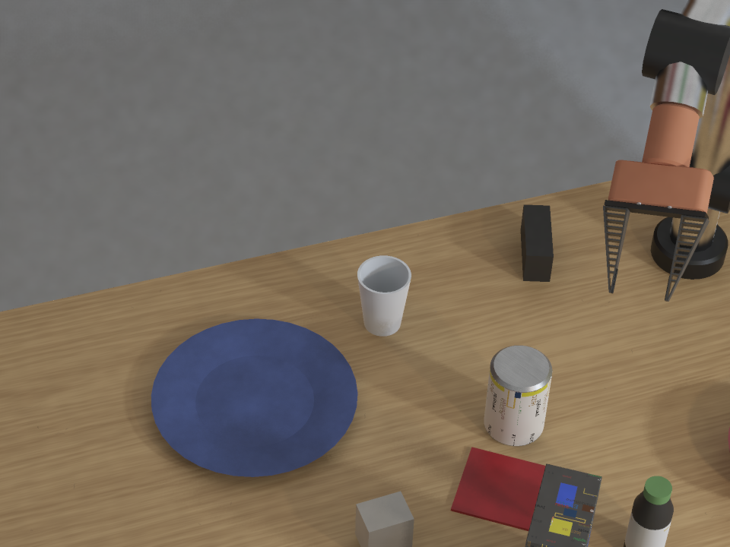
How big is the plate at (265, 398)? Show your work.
Physical size ≈ 25.4 cm
Edges: (151, 398), (357, 398)
Size in the image = 357 − 151 = 206 px
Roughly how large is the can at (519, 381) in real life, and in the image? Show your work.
Physical size ≈ 12.5 cm
Edges: (511, 445), (524, 346)
Size in the image = √((524 − 511)² + (445 − 346)²) = 100 px
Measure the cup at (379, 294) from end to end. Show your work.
Physical size ≈ 10.3 cm
Edges: (371, 333), (388, 256)
Size in the image = √((388 − 371)² + (333 − 256)²) = 79 px
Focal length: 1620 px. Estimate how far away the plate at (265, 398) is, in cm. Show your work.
Depth = focal length × physical size / size in the image = 1620 × 25.4 / 206 = 199.7 cm
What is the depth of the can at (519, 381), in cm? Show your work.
Depth = focal length × physical size / size in the image = 1620 × 12.5 / 100 = 202.5 cm
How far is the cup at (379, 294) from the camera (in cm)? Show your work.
Depth = focal length × physical size / size in the image = 1620 × 10.3 / 79 = 211.2 cm
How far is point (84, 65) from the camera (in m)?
3.618
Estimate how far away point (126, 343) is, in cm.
207.8
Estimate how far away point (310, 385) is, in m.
2.030
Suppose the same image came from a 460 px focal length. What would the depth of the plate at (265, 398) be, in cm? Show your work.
Depth = focal length × physical size / size in the image = 460 × 25.4 / 206 = 56.7 cm
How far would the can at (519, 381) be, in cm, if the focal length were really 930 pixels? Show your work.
Depth = focal length × physical size / size in the image = 930 × 12.5 / 100 = 116.2 cm
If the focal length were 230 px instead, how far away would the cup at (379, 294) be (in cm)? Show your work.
Depth = focal length × physical size / size in the image = 230 × 10.3 / 79 = 30.0 cm
